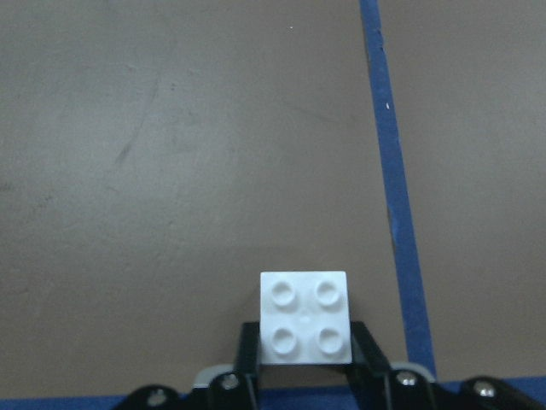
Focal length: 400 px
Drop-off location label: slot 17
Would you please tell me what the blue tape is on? The blue tape is on the brownish-grey surface.
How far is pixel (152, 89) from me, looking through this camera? 20 centimeters
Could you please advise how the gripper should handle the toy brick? Grip it gently by opposite sides.
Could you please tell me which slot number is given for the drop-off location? The drop-off location is slot 17.
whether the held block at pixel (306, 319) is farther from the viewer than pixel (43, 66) No
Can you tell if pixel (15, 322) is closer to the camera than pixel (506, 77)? Yes
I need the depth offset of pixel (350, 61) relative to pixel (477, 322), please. 4 centimeters
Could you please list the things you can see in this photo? I can see a white studded block, black gripper fingers, blue tape and a brownish-grey surface.
